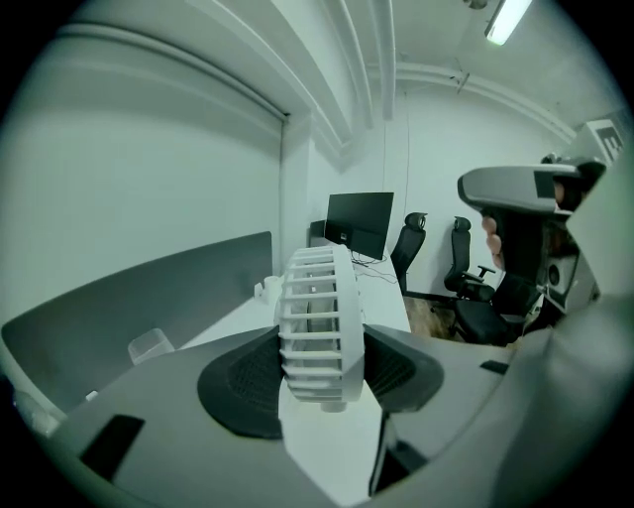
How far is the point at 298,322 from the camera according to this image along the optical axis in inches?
3.46

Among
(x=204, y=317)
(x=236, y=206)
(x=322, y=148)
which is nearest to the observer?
(x=204, y=317)

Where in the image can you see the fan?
(319, 303)

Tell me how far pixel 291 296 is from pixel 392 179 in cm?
197.1

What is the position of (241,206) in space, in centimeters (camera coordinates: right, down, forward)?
(-39.8, -23.5, 70.1)

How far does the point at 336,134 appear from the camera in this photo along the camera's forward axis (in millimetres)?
1345

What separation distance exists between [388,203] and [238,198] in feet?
2.47

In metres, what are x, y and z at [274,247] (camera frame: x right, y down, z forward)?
(-0.310, -0.035, 1.031)

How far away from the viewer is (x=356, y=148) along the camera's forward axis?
1596 mm

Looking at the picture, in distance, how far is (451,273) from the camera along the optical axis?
1.31 metres

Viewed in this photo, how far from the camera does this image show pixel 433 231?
1565 millimetres

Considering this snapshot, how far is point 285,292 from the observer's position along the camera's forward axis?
0.09m

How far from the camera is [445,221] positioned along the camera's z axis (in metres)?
1.48

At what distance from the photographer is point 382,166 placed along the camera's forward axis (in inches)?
62.10

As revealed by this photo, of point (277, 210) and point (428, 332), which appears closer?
point (277, 210)

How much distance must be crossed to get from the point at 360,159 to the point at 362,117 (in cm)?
58.9

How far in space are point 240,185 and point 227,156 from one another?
0.503 feet

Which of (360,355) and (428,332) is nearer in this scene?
(360,355)
